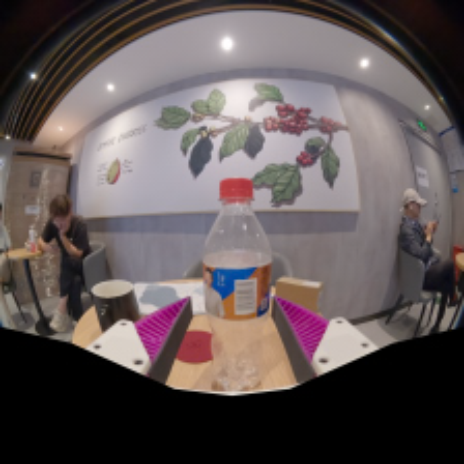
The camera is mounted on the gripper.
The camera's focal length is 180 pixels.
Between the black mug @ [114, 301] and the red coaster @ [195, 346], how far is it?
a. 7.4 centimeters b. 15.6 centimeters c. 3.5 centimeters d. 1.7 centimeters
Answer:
b
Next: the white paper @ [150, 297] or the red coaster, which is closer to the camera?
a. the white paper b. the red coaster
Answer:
b
